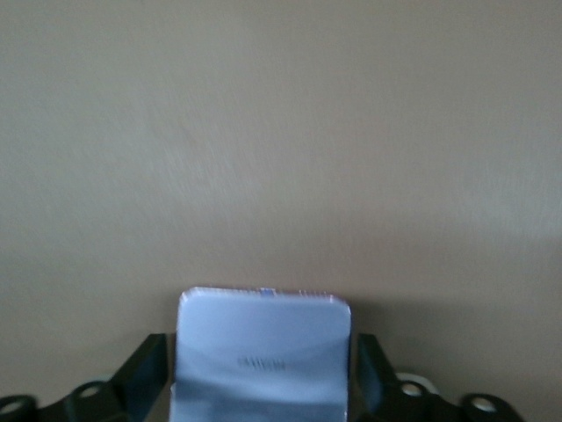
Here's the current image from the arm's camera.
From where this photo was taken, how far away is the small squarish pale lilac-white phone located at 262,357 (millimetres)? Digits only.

135

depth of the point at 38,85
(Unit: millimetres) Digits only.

161

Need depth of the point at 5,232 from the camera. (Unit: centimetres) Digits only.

15.5

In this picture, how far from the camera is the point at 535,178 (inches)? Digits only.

6.6

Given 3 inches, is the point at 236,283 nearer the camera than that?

No.

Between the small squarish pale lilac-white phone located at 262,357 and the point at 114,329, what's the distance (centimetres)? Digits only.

7.1

